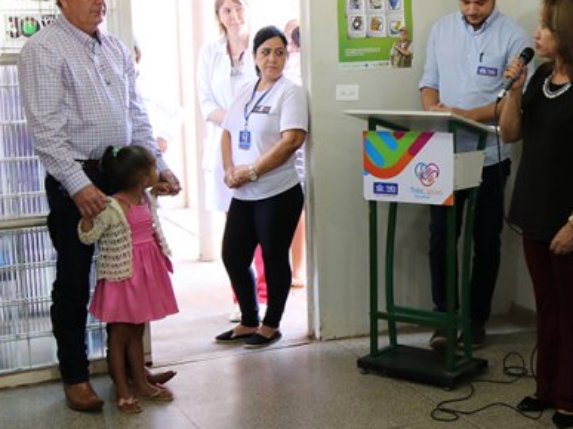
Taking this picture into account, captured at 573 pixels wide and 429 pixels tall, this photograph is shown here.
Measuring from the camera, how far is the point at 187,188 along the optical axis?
8323 millimetres

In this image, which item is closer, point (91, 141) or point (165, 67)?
point (91, 141)

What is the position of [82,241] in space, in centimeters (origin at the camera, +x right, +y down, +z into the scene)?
(-81, 11, 402)

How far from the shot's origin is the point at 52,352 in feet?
15.0

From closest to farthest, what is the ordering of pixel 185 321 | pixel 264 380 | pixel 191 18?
pixel 264 380 → pixel 185 321 → pixel 191 18

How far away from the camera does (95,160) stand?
410cm

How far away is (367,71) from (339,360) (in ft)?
4.73

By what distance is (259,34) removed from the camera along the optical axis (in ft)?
15.9

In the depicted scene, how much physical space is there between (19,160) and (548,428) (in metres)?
2.51

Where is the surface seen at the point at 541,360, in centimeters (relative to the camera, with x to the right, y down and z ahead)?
(102, 59, 388)

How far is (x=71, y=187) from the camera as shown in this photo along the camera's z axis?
392cm

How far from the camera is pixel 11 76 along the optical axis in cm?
437

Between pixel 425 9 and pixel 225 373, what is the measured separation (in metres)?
2.08

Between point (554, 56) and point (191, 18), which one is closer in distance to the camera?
point (554, 56)

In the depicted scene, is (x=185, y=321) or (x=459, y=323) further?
(x=185, y=321)

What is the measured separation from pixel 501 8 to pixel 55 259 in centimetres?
258

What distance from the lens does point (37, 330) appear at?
4537 millimetres

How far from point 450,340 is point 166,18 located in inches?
181

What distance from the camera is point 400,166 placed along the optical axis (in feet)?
13.8

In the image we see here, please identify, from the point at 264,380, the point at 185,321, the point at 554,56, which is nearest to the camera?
the point at 554,56

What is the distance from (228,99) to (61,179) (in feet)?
5.94

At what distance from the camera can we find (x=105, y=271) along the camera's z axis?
13.2 feet

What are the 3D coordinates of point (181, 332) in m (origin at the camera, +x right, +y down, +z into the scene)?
(-0.55, 0.63, 5.31)
